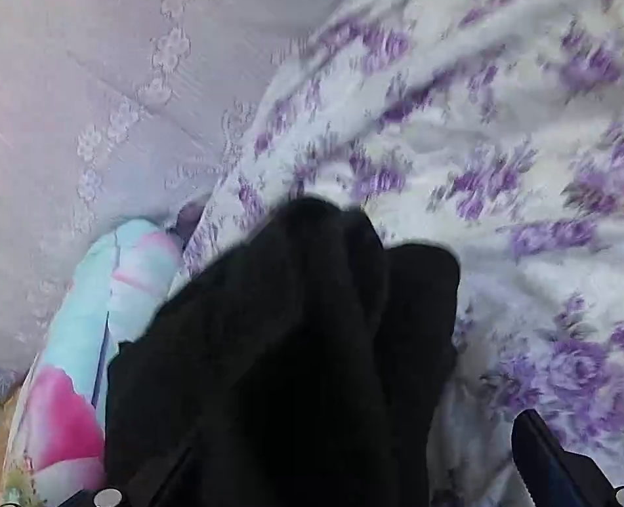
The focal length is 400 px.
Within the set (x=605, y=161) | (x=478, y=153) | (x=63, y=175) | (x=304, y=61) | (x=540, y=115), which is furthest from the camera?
(x=63, y=175)

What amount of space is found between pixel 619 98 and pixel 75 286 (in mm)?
557

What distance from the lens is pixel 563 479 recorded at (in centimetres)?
6.5

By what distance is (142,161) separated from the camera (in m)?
0.454

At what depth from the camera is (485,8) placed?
0.193 meters

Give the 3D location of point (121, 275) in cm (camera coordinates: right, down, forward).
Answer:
(-23.5, 2.0, 46.1)

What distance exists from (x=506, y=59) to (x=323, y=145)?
133mm

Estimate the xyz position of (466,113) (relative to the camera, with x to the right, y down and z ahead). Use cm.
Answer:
(8.4, -8.2, 20.9)

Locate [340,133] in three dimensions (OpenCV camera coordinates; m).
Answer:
(0.017, -0.081, 0.264)

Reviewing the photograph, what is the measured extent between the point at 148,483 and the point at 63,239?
1.930 feet

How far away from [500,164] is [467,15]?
3.87 inches

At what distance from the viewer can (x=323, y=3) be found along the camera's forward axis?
0.281 meters

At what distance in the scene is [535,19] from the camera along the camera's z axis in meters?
0.170

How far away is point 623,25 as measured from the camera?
0.135 metres

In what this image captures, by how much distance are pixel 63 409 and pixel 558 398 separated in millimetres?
428

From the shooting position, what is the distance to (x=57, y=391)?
350mm

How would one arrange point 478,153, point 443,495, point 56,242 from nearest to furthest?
point 443,495 < point 478,153 < point 56,242

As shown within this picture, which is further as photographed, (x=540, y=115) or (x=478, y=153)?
(x=478, y=153)

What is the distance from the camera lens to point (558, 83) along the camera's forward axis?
0.171 metres

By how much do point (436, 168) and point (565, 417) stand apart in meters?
0.156

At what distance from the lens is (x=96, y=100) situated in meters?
0.401

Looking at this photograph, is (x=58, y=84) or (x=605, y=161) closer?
(x=605, y=161)

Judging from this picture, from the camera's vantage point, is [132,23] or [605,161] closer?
[605,161]
